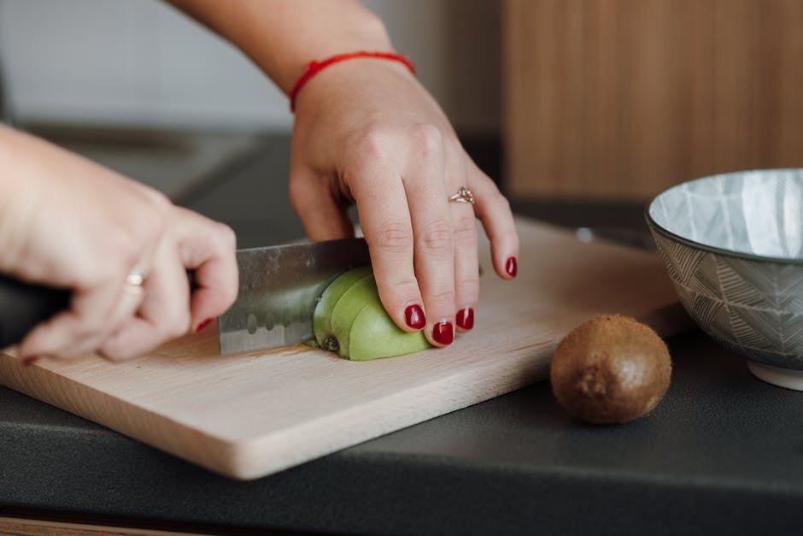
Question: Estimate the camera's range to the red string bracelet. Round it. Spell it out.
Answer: Thirty-two inches.

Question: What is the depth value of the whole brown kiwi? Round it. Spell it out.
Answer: Twenty-five inches.

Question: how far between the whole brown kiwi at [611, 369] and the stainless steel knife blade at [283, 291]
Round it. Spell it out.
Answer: Seven inches.

